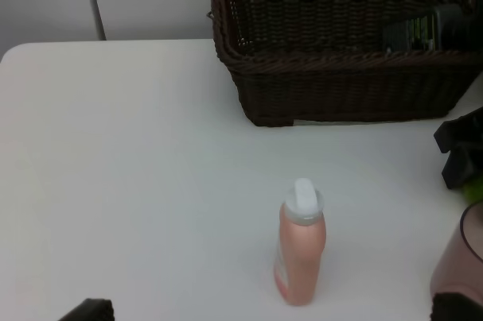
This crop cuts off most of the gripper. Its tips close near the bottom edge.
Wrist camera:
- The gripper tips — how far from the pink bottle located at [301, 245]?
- 21.9 centimeters
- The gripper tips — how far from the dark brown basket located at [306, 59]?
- 36.4 centimeters
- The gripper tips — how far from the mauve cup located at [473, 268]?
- 25.5 centimeters
